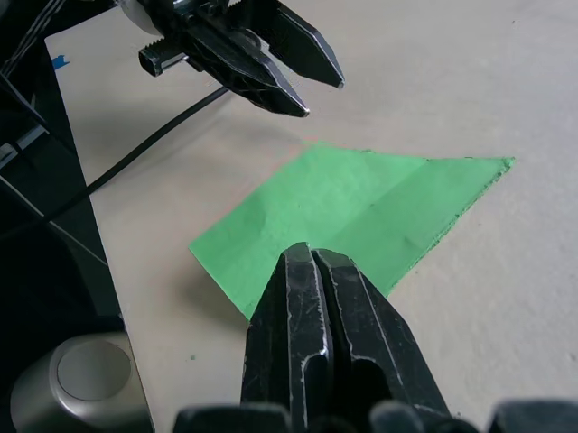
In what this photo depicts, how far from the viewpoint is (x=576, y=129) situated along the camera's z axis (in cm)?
17.6

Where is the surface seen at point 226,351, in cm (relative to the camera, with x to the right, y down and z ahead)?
(-2.8, 6.1, 15.6)

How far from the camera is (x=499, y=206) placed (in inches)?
6.34

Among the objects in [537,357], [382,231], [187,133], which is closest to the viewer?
[537,357]

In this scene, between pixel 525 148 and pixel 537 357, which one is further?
pixel 525 148

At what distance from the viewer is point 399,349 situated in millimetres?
60

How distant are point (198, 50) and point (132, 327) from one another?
0.474 feet

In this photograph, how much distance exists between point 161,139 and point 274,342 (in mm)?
258

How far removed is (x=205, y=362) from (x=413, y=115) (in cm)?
18.1

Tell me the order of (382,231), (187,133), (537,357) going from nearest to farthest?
1. (537,357)
2. (382,231)
3. (187,133)

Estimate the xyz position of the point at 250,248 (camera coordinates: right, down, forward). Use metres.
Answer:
(-0.020, 0.018, 0.182)

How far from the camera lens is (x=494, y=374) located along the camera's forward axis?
0.402 feet

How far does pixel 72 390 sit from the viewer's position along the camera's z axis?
30.3cm

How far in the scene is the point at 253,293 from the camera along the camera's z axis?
169mm

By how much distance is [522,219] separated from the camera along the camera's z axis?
0.154m

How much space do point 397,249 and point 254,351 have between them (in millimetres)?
119

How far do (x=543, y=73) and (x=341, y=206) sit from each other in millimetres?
149

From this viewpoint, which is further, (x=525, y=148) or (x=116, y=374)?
(x=116, y=374)

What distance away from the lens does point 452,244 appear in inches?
6.24

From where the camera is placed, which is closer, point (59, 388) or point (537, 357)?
point (537, 357)

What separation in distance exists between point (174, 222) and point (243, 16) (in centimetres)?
12.4

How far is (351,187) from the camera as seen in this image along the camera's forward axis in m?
0.199

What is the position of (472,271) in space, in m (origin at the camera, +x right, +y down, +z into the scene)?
(0.077, 0.024, 0.147)
